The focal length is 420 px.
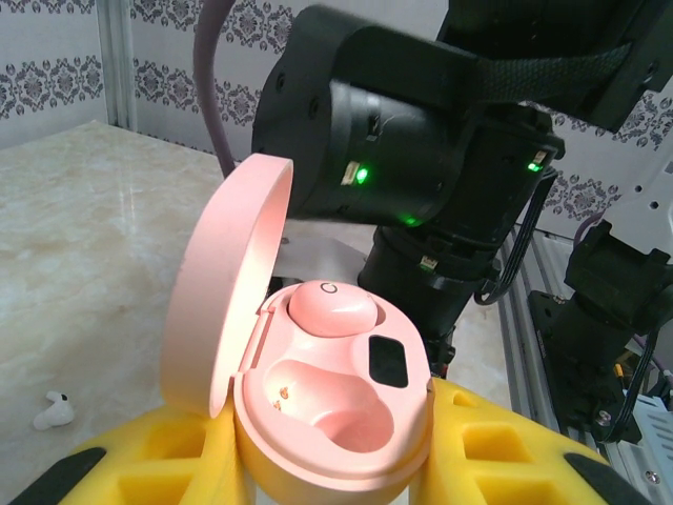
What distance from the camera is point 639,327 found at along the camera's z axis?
35.0 centimetres

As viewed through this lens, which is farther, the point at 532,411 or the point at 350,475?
the point at 532,411

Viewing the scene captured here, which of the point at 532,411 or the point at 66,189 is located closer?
the point at 532,411

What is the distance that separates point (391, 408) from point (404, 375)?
1.0cm

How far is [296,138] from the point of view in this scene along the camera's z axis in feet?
0.44

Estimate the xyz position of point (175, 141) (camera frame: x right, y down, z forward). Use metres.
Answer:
(-0.299, -0.222, 0.799)

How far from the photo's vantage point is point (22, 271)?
0.39 metres

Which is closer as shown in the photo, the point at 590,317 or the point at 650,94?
the point at 590,317

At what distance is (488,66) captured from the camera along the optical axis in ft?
0.43

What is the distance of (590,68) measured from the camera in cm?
13.1

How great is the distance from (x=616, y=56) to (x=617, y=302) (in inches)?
11.51

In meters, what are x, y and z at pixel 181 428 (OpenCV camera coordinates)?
(-0.025, 0.029, 0.069)

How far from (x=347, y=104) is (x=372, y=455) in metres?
0.09

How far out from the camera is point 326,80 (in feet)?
0.39

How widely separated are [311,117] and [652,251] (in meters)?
0.34

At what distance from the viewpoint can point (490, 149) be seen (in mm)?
163

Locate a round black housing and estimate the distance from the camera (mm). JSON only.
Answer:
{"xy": [421, 137], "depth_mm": 136}

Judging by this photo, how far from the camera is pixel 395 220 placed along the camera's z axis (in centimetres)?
15.3
